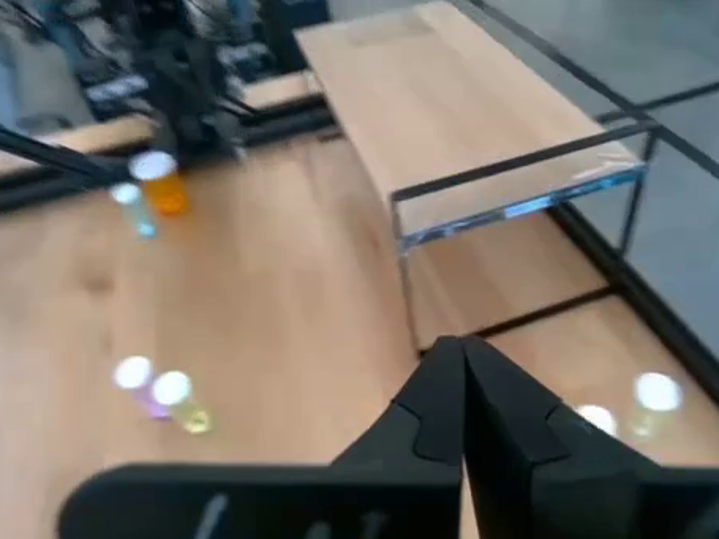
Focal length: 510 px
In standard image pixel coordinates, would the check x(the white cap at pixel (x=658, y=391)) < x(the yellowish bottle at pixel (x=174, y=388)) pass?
no
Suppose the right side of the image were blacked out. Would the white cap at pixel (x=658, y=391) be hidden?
yes
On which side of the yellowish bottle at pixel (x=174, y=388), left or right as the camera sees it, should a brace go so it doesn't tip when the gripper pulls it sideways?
right
